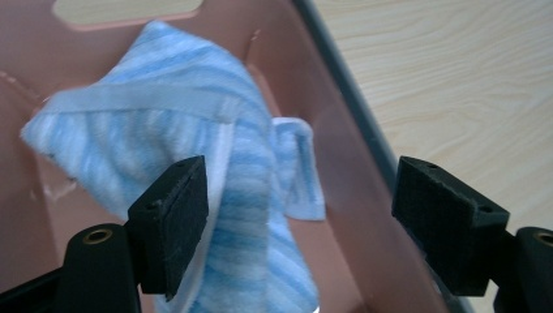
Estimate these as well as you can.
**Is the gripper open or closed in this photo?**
It is open.

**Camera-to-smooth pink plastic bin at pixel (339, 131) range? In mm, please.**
178 millimetres

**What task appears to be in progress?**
The gripper appears to be either picking up a cloth from a bin or placing it there.

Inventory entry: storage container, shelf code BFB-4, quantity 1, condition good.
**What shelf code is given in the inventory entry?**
BFB-4

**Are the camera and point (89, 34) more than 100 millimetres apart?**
yes

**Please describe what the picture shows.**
A striped blue and white cloth lies in a pink plastic bin on a pale wood-grain surface, with two black gripper fingers in the foreground.

